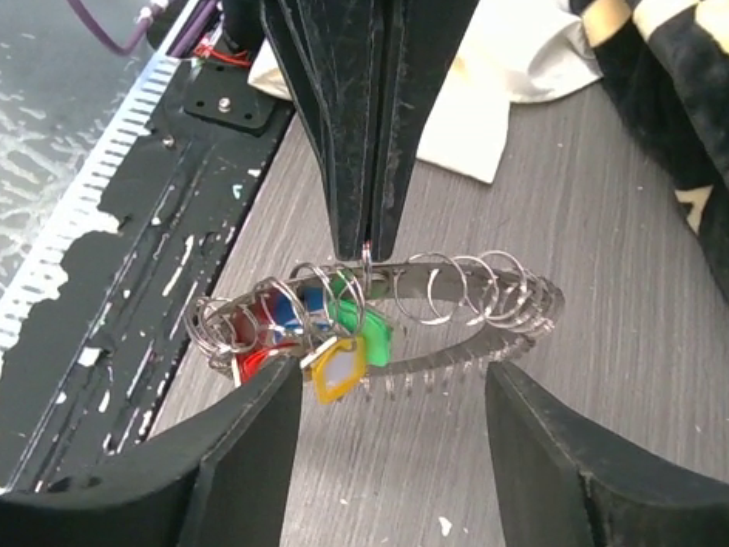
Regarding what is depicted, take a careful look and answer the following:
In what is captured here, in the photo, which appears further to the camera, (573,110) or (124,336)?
(573,110)

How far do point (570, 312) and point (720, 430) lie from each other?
12.6 centimetres

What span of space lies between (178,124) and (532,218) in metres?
0.288

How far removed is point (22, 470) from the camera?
0.368m

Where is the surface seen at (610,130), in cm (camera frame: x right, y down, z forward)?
(21.1, -12.2, 51.0)

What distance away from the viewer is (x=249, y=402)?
0.112 m

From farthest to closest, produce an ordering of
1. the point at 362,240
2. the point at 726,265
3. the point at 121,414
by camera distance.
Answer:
the point at 726,265 > the point at 121,414 > the point at 362,240

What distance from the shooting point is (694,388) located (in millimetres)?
404

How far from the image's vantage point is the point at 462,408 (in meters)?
0.394

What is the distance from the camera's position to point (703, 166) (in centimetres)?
42.2

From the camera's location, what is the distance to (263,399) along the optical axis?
0.115 metres

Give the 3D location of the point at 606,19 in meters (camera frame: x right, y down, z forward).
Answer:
(0.200, -0.210, 0.497)

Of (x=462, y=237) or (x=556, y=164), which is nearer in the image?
(x=462, y=237)

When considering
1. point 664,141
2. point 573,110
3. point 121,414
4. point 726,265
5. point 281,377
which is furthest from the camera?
point 573,110

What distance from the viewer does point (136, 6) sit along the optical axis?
55.4cm

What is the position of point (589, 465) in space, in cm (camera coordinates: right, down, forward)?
(3.0, 2.6, 7.9)

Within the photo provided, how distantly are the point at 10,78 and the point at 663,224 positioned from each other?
21.09 inches

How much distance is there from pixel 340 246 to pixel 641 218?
379mm

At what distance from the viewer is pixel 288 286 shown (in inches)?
7.46

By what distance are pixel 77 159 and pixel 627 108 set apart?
436 millimetres

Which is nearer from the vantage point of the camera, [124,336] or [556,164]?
[124,336]

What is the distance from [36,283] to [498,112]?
1.221 feet

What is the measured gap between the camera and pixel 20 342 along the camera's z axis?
40.4cm
